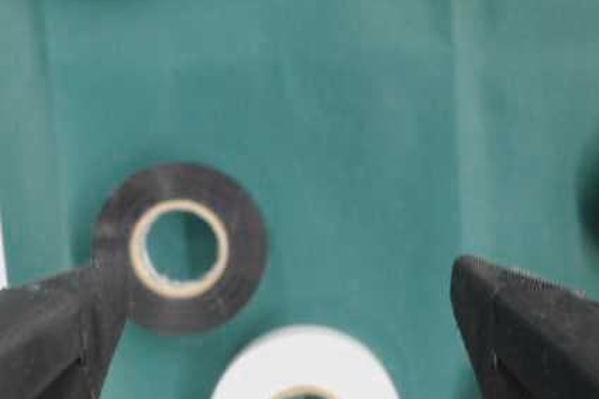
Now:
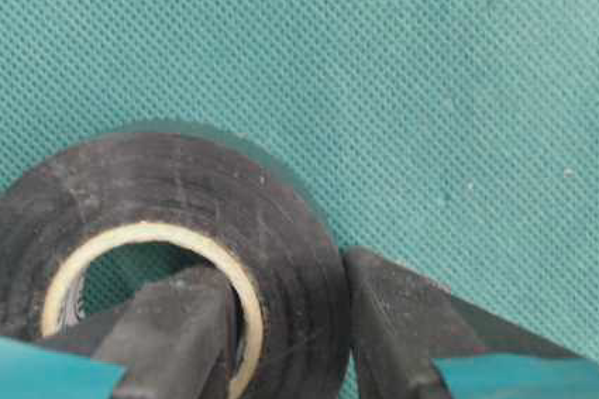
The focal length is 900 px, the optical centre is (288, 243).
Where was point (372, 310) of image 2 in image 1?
on the gripper
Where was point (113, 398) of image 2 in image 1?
on the gripper
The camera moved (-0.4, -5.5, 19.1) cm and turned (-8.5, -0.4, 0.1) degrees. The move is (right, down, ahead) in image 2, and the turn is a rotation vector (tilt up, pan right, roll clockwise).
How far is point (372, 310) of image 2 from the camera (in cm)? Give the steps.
In image 1: it moves with the camera, so can't triangulate
Depth ≈ 12.8 cm
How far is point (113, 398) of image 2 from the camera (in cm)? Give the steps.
In image 1: it moves with the camera, so can't triangulate
Depth ≈ 8.7 cm
